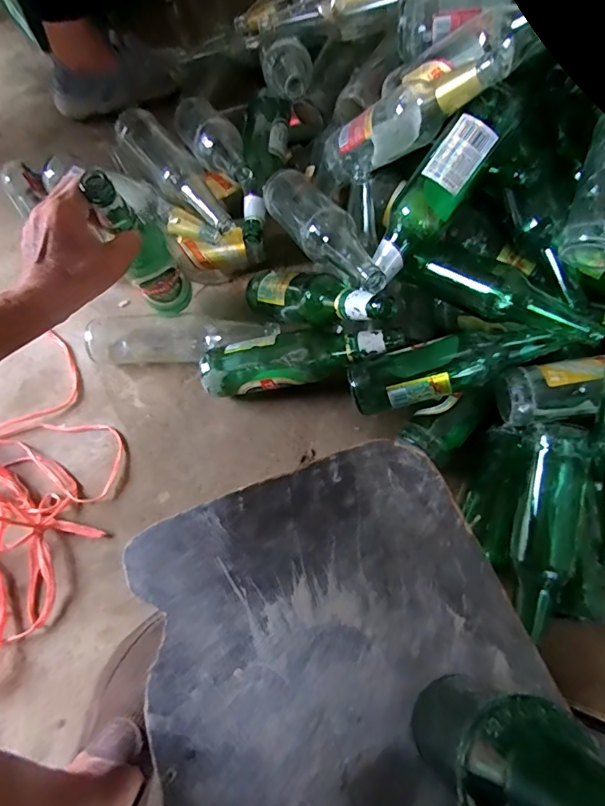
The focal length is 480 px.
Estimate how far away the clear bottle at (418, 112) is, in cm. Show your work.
Edge pixels: (322, 178), (509, 40)
Actual size ~ 27.8 cm
Size in pixels = sqrt((509 - 322)**2 + (178 - 40)**2) = 232 px
Depth = focal length * actual size / size in pixels = 480 * 27.8 / 232 = 57.5 cm
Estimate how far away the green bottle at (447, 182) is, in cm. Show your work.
Edge pixels: (509, 86), (380, 271)
Actual size ~ 26.3 cm
Size in pixels = sqrt((509 - 380)**2 + (271 - 86)**2) = 226 px
Depth = focal length * actual size / size in pixels = 480 * 26.3 / 226 = 55.9 cm
